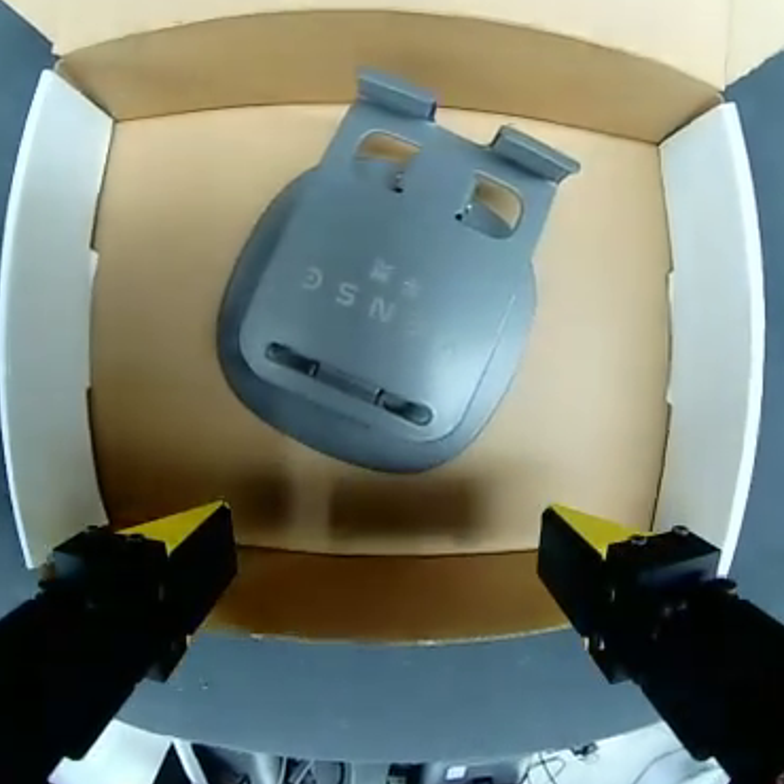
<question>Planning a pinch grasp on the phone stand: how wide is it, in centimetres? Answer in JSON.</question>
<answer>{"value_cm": 7.7}</answer>
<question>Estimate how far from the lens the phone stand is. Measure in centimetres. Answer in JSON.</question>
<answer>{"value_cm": 10.0}</answer>
